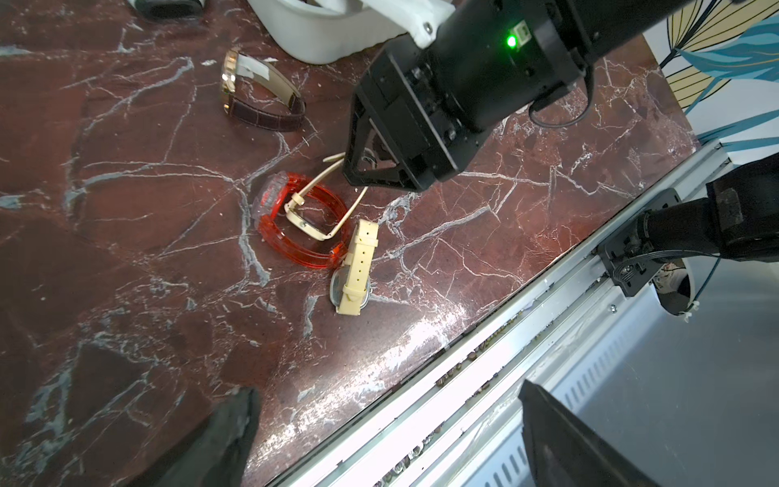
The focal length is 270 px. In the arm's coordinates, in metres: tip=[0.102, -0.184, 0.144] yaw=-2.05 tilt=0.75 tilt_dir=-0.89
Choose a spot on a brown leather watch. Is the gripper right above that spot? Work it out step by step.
Brown leather watch: at (257, 93)
Where the gripper would land: (330, 343)
Gap right in the picture ≈ -0.072 m
Gap up in the picture ≈ 0.202 m
Picture right, in the arm's axes = (cos(yaw), sin(yaw)) = (cos(-2.05), sin(-2.05)) = (-0.461, -0.887)
Picture up, in the arm's axes = (-sin(yaw), cos(yaw)) = (0.887, -0.461)
Move = gap right * picture right + gap up * picture up = -0.072 * (-0.461, -0.887) + 0.202 * (0.887, -0.461) = (0.212, -0.029) m
Goal = tip + move = (0.102, -0.184) + (0.212, -0.029) = (0.314, -0.213) m
Length of the move = sqrt(0.212^2 + (-0.029)^2) = 0.214 m
Lined up (within 0.02 m)? 0.214 >= 0.02, so no
